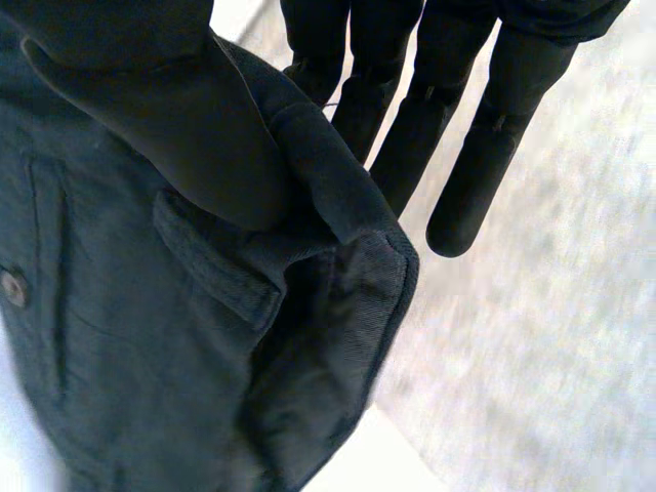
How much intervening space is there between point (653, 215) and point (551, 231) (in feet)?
0.406

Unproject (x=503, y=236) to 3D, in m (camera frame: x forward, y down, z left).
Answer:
(0.637, -0.010, -0.284)

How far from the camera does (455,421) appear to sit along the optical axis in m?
0.647

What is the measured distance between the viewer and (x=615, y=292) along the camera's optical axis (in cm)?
56.1

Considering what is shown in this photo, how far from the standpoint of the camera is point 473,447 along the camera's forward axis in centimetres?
63.0

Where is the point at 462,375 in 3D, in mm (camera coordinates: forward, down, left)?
(648, 214, -223)

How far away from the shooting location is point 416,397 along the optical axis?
2.225 ft

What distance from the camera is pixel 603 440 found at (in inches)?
21.64

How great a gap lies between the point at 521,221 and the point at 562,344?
0.627 feet

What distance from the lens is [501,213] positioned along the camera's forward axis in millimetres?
642

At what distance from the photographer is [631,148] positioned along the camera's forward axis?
22.31 inches

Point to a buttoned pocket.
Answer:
(215, 261)

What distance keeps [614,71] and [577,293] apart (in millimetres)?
330

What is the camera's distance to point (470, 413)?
2.089 ft

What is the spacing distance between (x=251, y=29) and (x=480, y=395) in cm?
86.5
